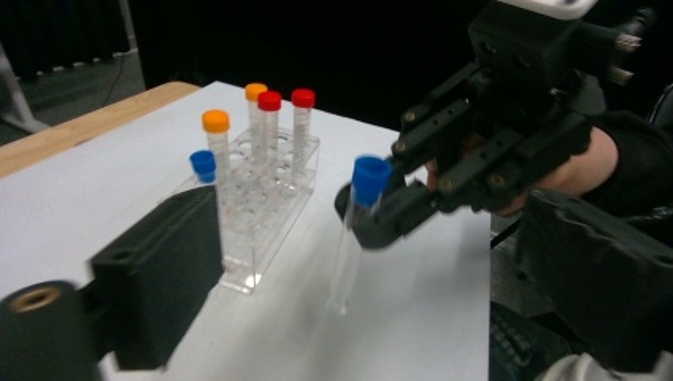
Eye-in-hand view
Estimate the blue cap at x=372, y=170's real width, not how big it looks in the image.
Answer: 0.015 meters
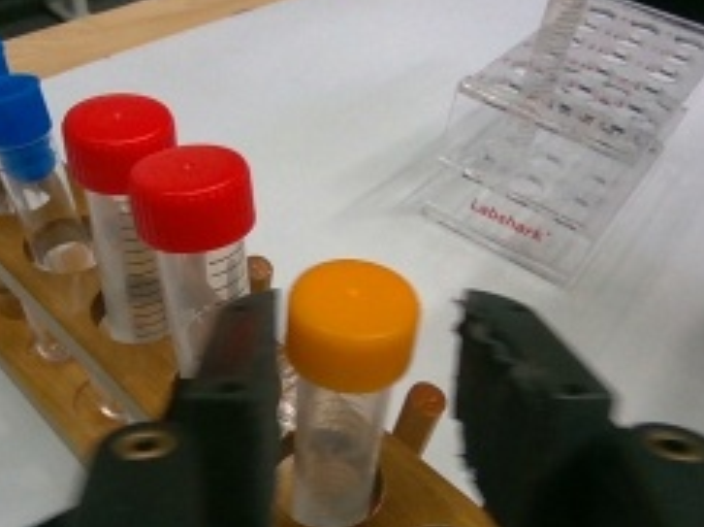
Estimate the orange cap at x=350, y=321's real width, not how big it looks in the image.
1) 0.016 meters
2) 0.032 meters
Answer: 1)
